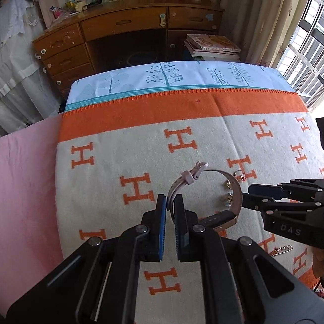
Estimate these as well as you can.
Estimate the distance between the camera and the gold pin at pixel x=283, y=249. -> around 17.6 cm
From the camera, how far is the pink smartwatch at pixel x=235, y=197? -> around 13.3 cm
The wooden dresser at pixel x=124, y=37 is how far from the camera? -> around 69.9 cm
How much distance separates the camera from the spot at x=246, y=172? -> around 23.3 cm
How big is the depth gap between the spot at x=172, y=98 and the spot at x=267, y=237? -> around 9.8 cm
Between the spot at x=118, y=124 and the spot at x=51, y=80, which is nearer the lens? -> the spot at x=118, y=124
What's the depth of the spot at x=242, y=136 in this frame? -> around 25.7 cm
Find the depth of the spot at x=170, y=100. -> around 28.6 cm
